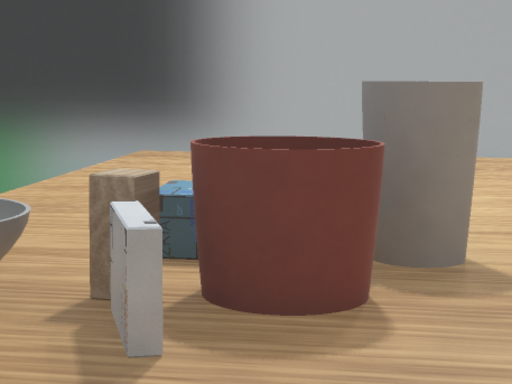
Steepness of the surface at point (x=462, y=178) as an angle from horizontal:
86 degrees
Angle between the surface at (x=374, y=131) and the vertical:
3 degrees
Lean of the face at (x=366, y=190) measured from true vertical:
4 degrees
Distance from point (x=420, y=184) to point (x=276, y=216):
135 mm
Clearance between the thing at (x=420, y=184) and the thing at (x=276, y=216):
14 mm
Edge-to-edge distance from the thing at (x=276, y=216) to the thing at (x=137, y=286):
29 mm
